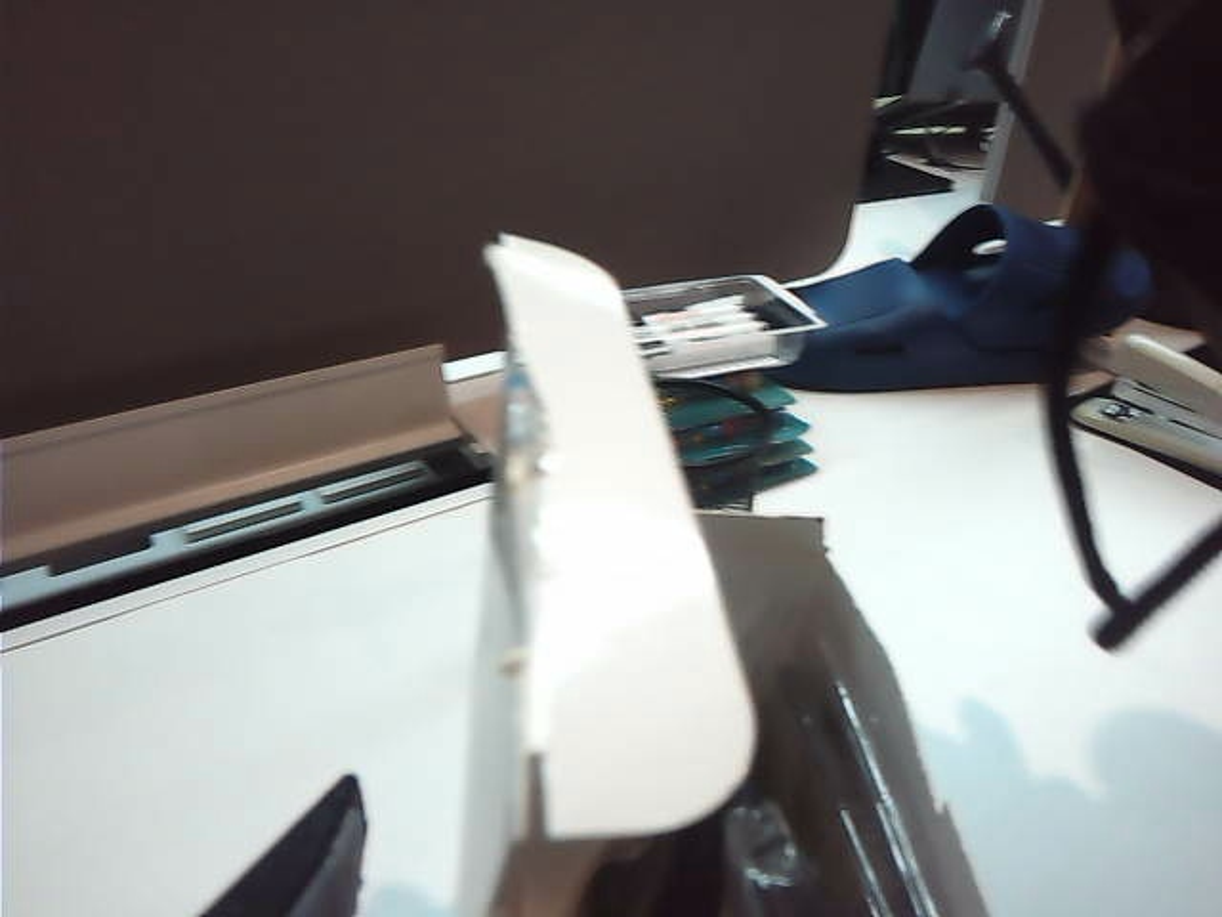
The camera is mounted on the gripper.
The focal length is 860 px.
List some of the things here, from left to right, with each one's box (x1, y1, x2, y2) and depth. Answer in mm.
- clear plastic case: [624, 275, 825, 378], 586 mm
- green packet: [659, 373, 794, 432], 545 mm
- green packet: [674, 411, 810, 464], 544 mm
- blue slipper: [771, 204, 1151, 392], 637 mm
- stapler: [1073, 334, 1222, 474], 589 mm

